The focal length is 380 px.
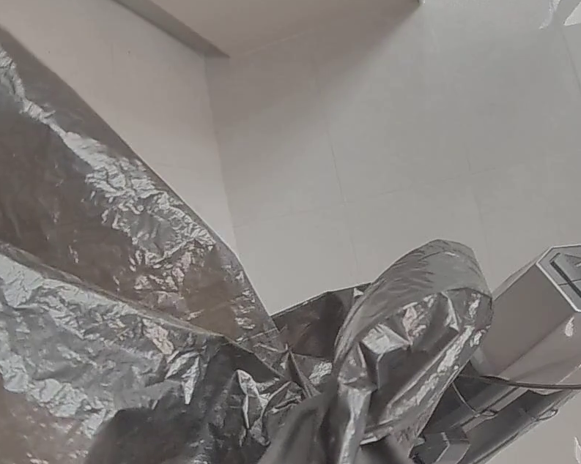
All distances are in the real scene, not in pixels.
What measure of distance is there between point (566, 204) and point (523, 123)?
0.891ft

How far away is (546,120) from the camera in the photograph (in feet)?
3.028

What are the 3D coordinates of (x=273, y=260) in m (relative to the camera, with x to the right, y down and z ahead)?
(-0.056, 0.096, 1.259)

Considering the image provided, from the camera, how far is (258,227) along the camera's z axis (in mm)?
1269

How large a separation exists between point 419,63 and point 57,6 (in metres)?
0.985

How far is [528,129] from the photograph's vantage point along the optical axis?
94.6cm

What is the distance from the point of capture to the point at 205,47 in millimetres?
1237

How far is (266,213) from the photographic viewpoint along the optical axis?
1256 mm

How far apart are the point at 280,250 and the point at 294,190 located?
202 mm

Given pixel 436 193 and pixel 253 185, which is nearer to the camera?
pixel 436 193

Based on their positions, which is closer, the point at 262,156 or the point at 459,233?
the point at 459,233

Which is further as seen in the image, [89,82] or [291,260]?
[291,260]

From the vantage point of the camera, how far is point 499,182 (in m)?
0.990

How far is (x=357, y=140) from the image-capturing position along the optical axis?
3.708 ft

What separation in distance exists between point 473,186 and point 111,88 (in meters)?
1.013

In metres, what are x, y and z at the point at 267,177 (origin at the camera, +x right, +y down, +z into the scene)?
(-0.078, -0.180, 1.246)

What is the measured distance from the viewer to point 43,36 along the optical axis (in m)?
0.662

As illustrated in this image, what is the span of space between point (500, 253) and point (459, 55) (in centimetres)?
60.8

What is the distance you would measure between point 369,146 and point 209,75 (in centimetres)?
64.2

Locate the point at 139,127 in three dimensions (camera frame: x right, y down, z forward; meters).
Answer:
(-0.395, -0.265, 0.934)

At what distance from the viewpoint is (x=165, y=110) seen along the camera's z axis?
1.053 meters
